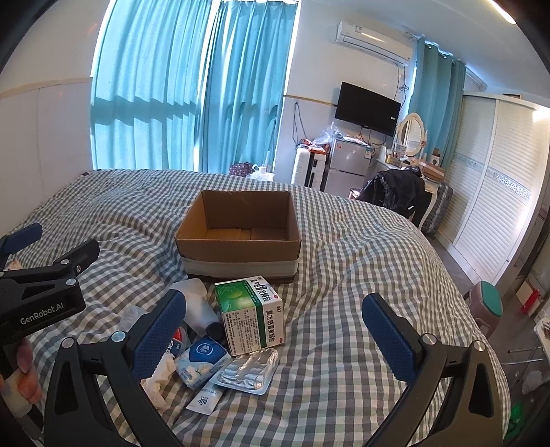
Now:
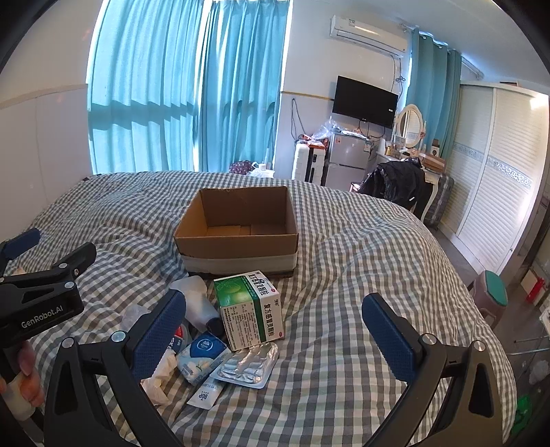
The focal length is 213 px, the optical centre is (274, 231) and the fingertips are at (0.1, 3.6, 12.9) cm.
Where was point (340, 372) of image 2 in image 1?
[341, 379]
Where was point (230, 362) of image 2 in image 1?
[231, 367]
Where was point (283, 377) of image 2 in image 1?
[284, 384]
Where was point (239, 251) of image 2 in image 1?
[240, 255]
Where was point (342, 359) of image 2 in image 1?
[343, 367]
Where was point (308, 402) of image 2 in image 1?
[309, 409]
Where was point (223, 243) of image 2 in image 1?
[225, 246]
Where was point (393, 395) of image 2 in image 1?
[392, 402]
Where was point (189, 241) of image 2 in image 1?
[191, 243]
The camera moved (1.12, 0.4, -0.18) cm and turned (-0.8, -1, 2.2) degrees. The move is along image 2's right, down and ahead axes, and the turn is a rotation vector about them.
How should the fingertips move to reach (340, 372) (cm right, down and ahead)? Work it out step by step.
Match in image 1: (341, 379)
Lens distortion: too large to triangulate
Estimated depth ≈ 19.1 cm
Right of the camera ≈ 7.4 cm
Down from the camera ≈ 15.7 cm
Offset = (right, down, depth) − fingertips = (7.4, 15.7, 19.1) − (0.1, 3.6, 12.9) = (7.3, 12.1, 6.2) cm
Between the fingers? no
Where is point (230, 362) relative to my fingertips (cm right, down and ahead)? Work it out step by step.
Match in image 1: (231, 367)
Lens distortion: large, but it has little effect on this depth
Without the rotation = (231, 367) rotated by (0.8, 1, -2.2) degrees = (240, 364)
Parallax in x = 240 − 230 = 10 px
Pixels from centre = 240 − 274 = -34 px
Depth = (focal length × move right − pixels from centre × move ahead) ÷ parallax = (213 × 1.12 − (-34) × (-0.18)) ÷ 10 = (238.56 − 6.12) ÷ 10 = 232.44 ÷ 10 = 23.2 cm
Right of the camera ≈ -5.6 cm
Down from the camera ≈ 16.8 cm
Offset = (right, down, depth) − fingertips = (-5.6, 16.8, 23.2) − (0.1, 3.6, 12.9) = (-5.7, 13.2, 10.3) cm
Between the fingers? no
